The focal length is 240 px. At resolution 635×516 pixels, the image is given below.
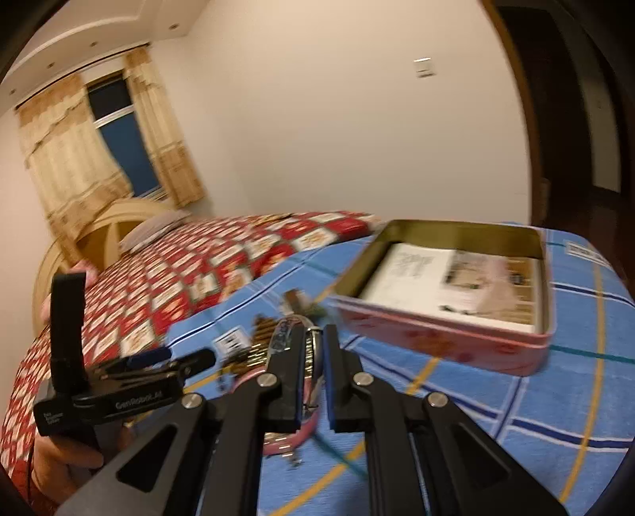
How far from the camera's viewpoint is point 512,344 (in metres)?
0.11

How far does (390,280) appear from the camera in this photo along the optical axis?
26.1cm

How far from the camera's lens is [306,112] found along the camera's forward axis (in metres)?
1.31

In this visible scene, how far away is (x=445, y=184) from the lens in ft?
3.44

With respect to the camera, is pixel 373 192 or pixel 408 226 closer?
pixel 408 226

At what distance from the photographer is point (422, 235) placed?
0.907ft

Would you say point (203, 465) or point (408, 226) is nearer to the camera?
point (203, 465)

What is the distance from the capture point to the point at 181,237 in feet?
3.68

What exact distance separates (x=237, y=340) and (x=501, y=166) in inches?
48.64

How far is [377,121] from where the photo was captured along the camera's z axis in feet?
3.55

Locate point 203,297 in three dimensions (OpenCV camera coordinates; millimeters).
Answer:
(-185, 46, 391)

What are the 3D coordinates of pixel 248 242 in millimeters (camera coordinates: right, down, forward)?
(-131, -61, 506)

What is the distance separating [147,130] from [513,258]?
8.028 ft

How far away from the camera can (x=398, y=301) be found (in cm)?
23.4

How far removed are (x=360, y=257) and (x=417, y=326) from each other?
106 millimetres

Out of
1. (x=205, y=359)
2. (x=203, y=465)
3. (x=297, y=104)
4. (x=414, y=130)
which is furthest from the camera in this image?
(x=297, y=104)

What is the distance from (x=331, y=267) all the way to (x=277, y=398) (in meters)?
0.26
